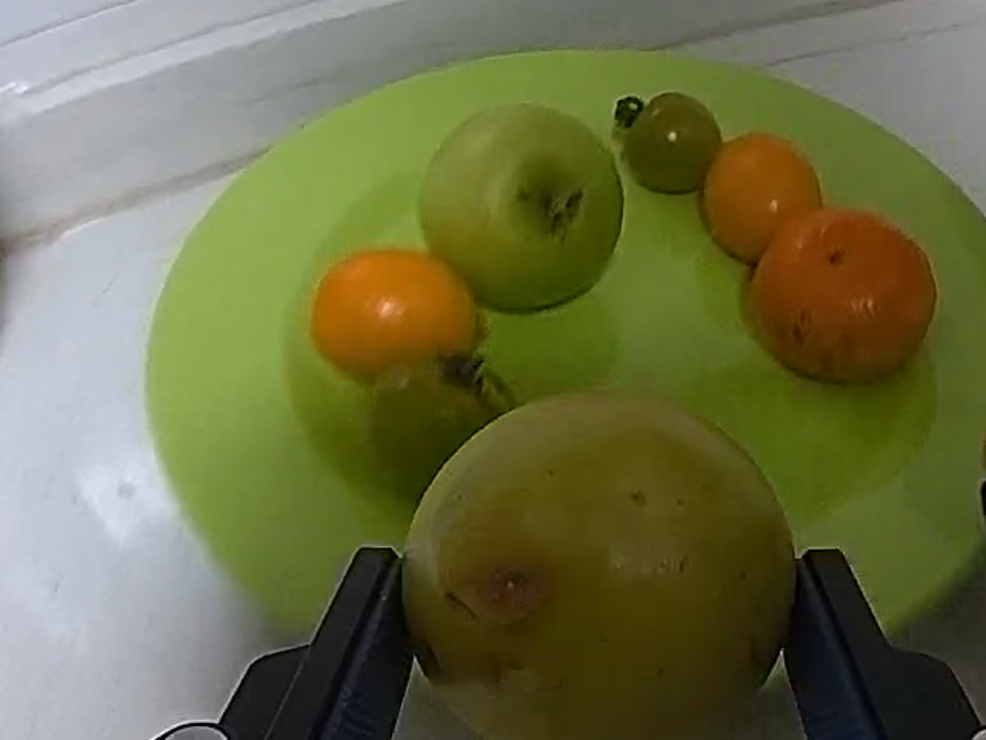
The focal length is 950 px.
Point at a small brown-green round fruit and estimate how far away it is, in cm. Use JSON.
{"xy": [603, 559], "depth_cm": 9.3}
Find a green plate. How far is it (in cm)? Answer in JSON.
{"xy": [262, 434], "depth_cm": 20.0}
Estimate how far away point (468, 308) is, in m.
0.22
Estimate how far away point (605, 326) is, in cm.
24.1
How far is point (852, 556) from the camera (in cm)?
18.3
